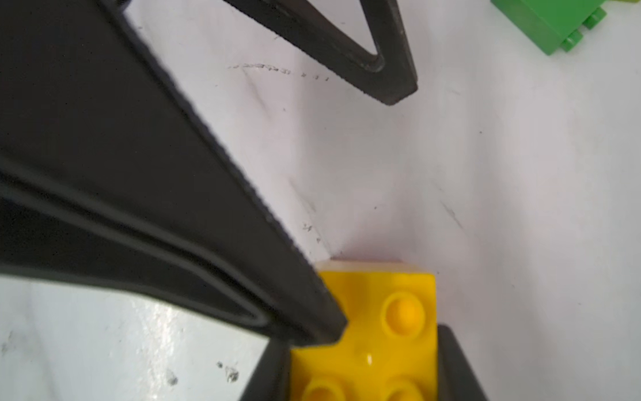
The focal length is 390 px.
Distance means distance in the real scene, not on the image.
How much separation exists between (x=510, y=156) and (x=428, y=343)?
0.358 ft

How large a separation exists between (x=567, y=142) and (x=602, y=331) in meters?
0.072

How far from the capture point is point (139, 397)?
6.76 inches

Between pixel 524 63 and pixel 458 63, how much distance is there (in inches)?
1.21

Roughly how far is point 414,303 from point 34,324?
16.9cm

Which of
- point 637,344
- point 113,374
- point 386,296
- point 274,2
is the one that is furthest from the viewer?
point 113,374

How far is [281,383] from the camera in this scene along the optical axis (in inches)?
3.20

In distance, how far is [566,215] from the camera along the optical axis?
0.156 m

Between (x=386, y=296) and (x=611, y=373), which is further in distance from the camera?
(x=611, y=373)

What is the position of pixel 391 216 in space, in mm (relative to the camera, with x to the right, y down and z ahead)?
(31, 6, 165)

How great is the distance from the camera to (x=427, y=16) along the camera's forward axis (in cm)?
17.3

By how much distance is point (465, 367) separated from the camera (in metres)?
0.076

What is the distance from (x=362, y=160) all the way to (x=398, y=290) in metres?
0.092

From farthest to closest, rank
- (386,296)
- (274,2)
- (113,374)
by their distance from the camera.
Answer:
(113,374)
(274,2)
(386,296)

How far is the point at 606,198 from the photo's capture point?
0.154 meters

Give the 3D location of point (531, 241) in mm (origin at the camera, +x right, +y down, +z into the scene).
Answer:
(88, 15, 157)

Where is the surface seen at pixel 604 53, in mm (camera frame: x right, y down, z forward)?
(132, -63, 160)

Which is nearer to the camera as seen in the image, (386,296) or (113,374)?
(386,296)

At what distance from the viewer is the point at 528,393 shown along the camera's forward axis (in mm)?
152

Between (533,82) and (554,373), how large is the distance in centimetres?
11.2

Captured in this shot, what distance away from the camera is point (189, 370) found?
170 mm

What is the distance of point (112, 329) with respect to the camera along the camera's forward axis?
0.578ft

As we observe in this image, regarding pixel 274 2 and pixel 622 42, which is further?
pixel 622 42
